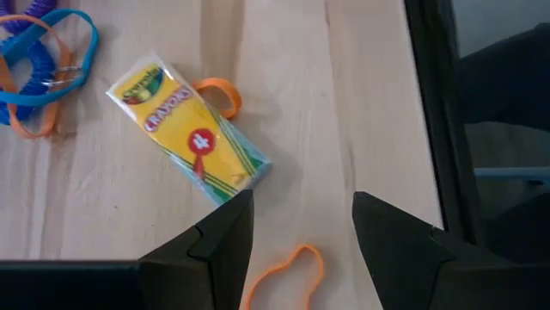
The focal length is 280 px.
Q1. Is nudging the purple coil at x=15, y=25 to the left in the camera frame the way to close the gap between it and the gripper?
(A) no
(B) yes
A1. A

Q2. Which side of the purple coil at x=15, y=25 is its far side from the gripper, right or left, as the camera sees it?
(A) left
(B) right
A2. A

